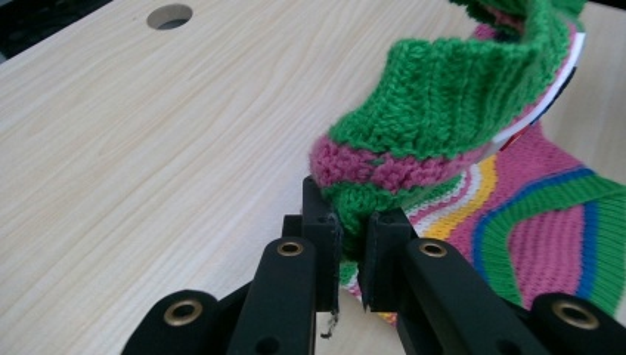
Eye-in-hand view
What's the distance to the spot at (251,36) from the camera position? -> 12.8 inches.
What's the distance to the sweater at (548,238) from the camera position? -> 7.2 inches.
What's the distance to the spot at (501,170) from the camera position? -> 8.4 inches.
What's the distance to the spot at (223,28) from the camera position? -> 13.1 inches.
